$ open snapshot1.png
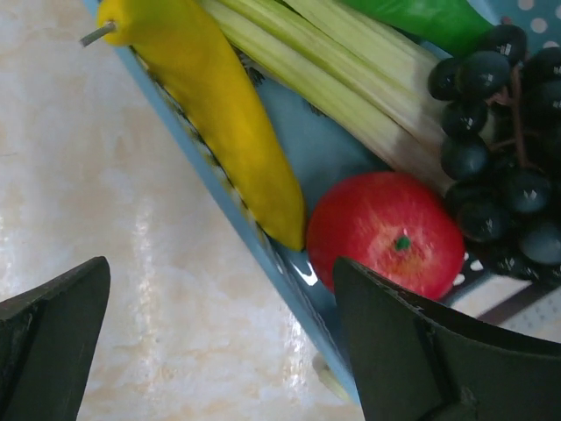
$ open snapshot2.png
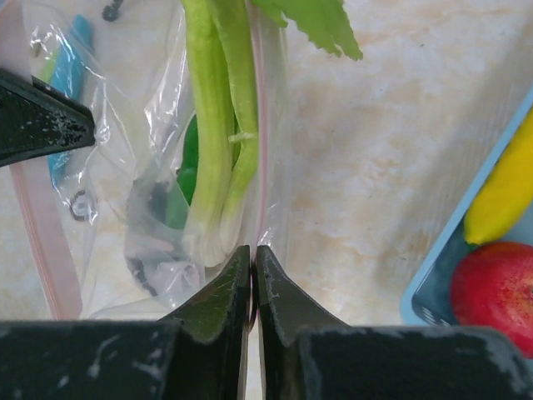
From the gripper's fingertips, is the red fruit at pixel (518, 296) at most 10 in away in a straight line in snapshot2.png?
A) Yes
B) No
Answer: A)
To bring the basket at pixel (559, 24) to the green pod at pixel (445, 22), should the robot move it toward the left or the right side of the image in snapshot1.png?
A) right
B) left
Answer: B)
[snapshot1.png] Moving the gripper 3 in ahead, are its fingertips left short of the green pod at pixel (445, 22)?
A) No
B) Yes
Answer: B)
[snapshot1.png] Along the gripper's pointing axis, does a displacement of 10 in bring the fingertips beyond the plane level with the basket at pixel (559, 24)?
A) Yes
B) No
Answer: A)
